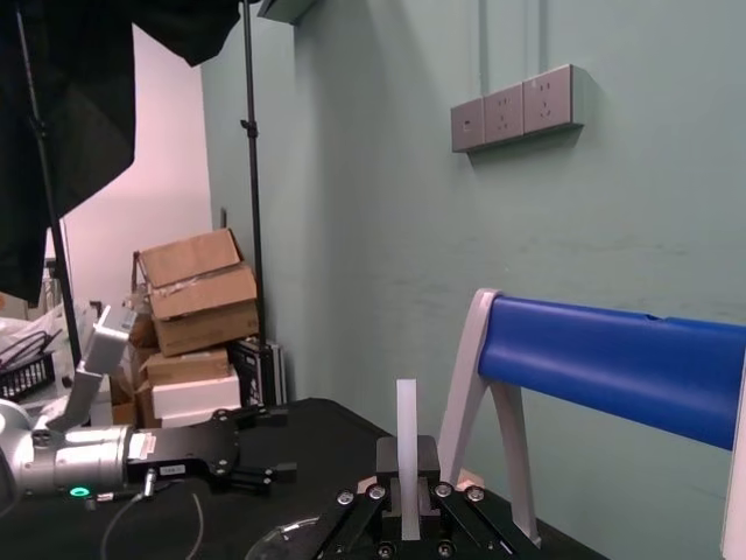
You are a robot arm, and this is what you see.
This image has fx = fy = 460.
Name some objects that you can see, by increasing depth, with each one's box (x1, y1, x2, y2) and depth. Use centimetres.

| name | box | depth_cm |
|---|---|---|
| blue and white rack | [438, 289, 746, 560] | 26.9 |
| wall power socket | [523, 64, 589, 134] | 70.7 |
| wall power socket | [484, 84, 523, 145] | 78.7 |
| wall power socket | [451, 98, 485, 153] | 86.1 |
| black plastic basket | [0, 352, 55, 402] | 111.2 |
| white box | [161, 408, 216, 428] | 167.3 |
| white box | [153, 372, 240, 419] | 169.7 |
| brown cardboard box | [145, 349, 228, 386] | 173.3 |
| brown cardboard box | [139, 230, 258, 357] | 176.9 |

